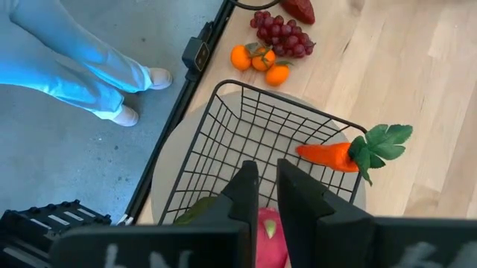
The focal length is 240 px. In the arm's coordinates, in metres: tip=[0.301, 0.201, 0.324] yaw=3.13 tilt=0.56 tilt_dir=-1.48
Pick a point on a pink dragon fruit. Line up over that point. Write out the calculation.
Pink dragon fruit: at (268, 226)
Where the gripper would land: (255, 180)
Gap right in the picture ≈ 0.016 m
Gap up in the picture ≈ -0.063 m
Picture right, in the arm's axes = (cos(yaw), sin(yaw)) = (cos(3.13), sin(3.13)) = (-1.000, 0.012)
Picture up, in the arm's axes = (-sin(yaw), cos(yaw)) = (-0.012, -1.000)
Move = gap right × picture right + gap up × picture up = 0.016 × (-1.000, 0.012) + (-0.063) × (-0.012, -1.000) = (-0.015, 0.063) m
Goal = tip + move = (0.301, 0.201) + (-0.015, 0.063) = (0.286, 0.264) m
Distance to move = √((-0.015)² + 0.063²) = 0.065 m
Lined up before the move (within 0.02 m)? 0.065 ≥ 0.02, so no
